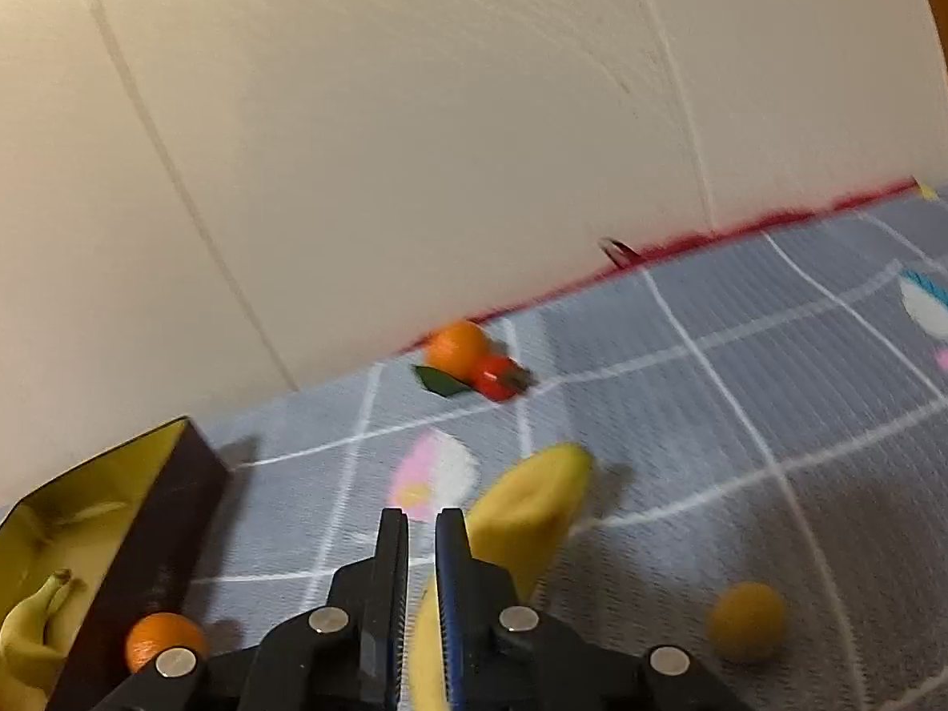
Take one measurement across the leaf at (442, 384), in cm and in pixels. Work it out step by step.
Physical size ≈ 3.2 cm
Edge pixels: (413, 369), (460, 393)
Apparent size = sqrt((460 - 413)^2 + (393 - 369)^2) = 53 px
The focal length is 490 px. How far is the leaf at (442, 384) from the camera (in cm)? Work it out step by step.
Depth = focal length * physical size / apparent size = 490 * 3.2 / 53 = 29.6 cm
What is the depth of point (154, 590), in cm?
22.4
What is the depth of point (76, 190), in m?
0.368
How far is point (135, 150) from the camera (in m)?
0.346
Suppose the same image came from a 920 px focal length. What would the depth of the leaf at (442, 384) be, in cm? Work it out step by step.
Depth = focal length * physical size / apparent size = 920 * 3.2 / 53 = 55.5 cm
